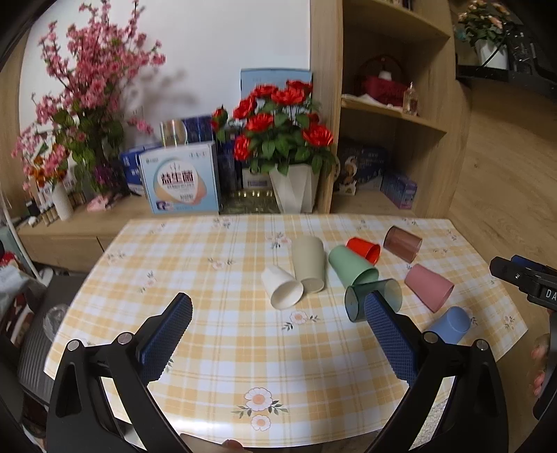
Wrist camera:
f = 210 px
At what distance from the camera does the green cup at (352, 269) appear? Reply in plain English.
Approximately 38.2 centimetres.

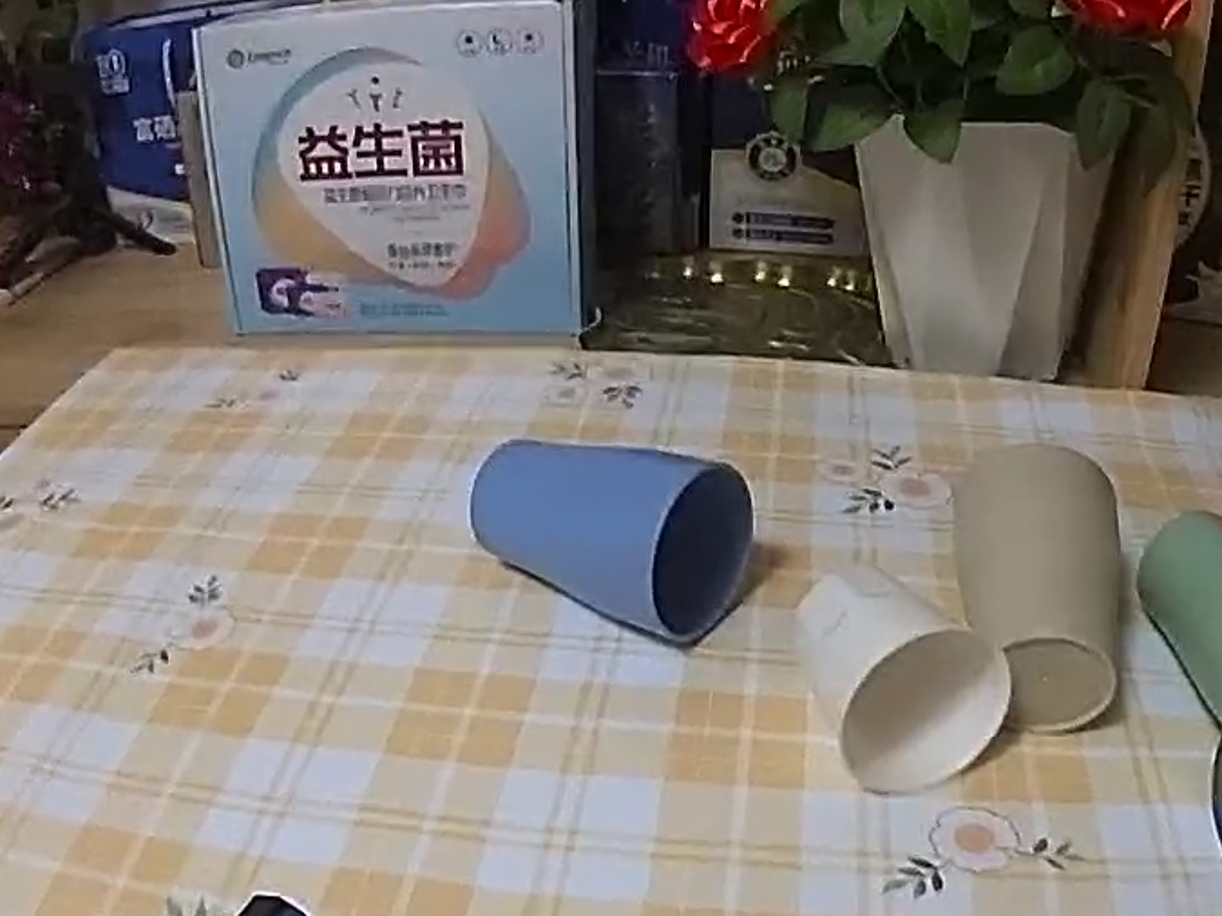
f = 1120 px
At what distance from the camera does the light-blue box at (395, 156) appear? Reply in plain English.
Approximately 68.3 centimetres.

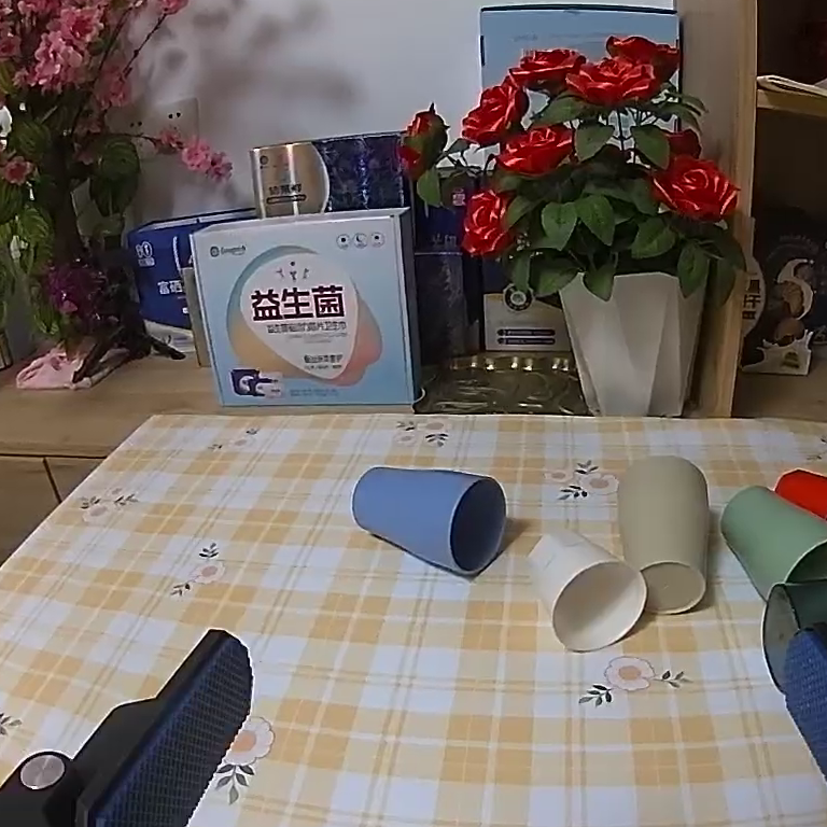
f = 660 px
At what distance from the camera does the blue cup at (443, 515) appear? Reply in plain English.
Approximately 45.1 centimetres.

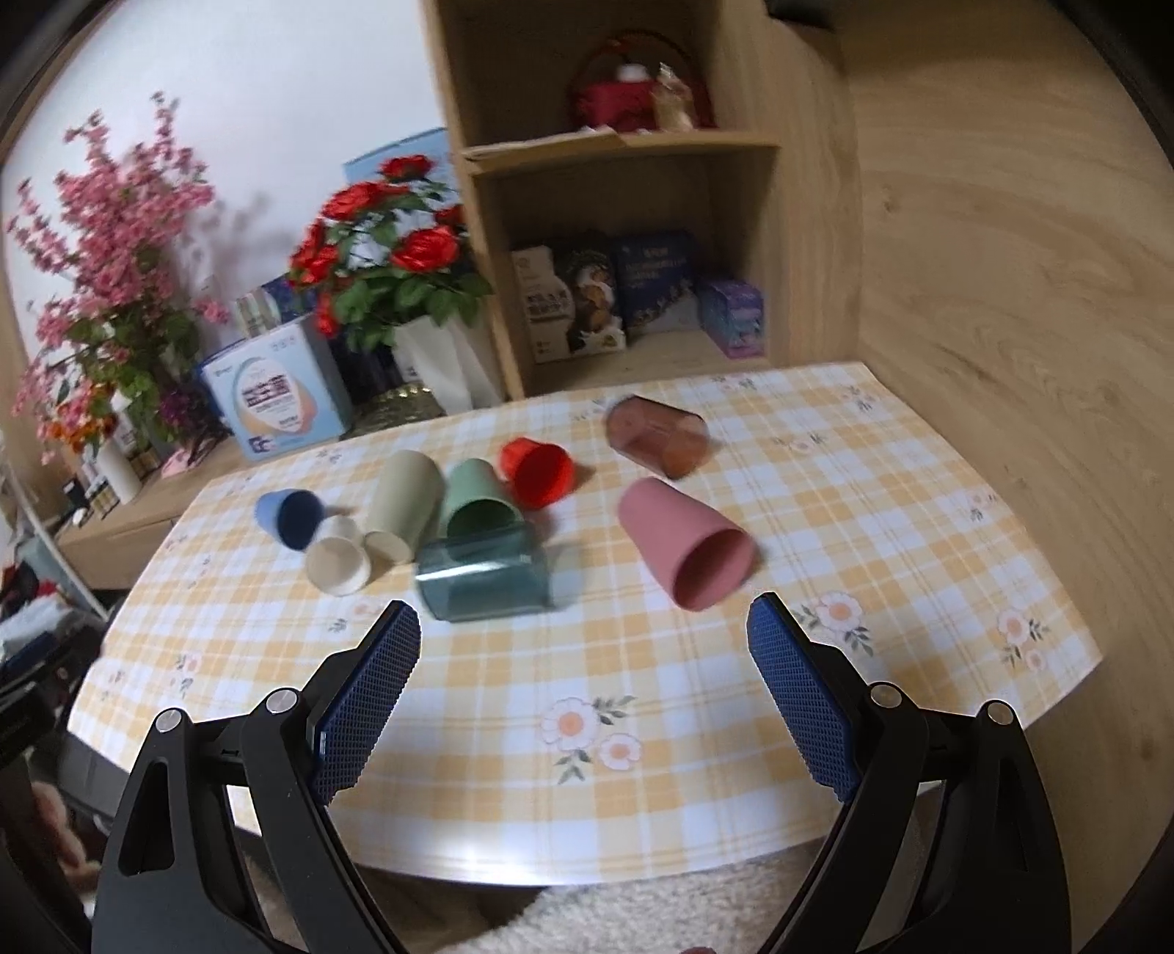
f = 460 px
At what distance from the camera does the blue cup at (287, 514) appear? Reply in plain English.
Approximately 44.4 centimetres.

